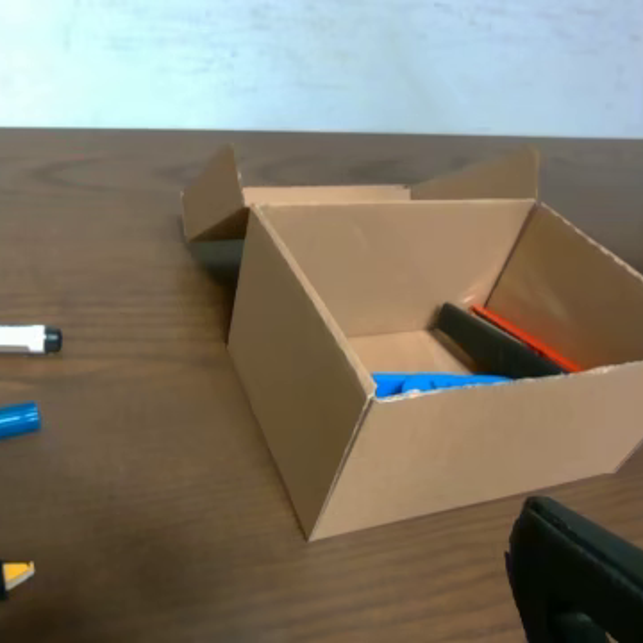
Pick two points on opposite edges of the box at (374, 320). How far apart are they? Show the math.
Real size ≈ 21.7 cm
Edge pixels: (232, 352), (626, 264)
Size in pixels = √((626 − 232)² + (352 − 264)²) = 404 px
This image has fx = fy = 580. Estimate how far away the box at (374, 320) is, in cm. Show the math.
Depth = focal length × real size / size in pixels = 580 × 21.7 / 404 = 31.2 cm
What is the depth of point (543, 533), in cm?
8.5
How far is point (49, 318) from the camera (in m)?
0.357
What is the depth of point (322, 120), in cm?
66.5
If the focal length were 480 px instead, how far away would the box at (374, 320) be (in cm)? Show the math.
Depth = focal length × real size / size in pixels = 480 × 21.7 / 404 = 25.8 cm
